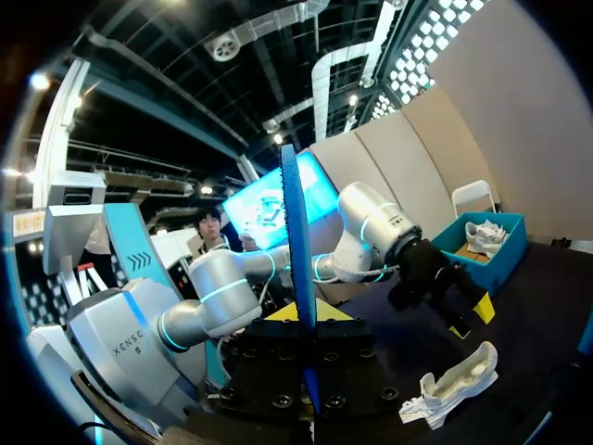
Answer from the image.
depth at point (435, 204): 2.2 meters.
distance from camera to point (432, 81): 2.7 meters.
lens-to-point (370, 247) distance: 0.4 meters.
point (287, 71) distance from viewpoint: 3.5 meters.
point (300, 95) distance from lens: 4.5 meters.
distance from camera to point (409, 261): 0.3 meters.
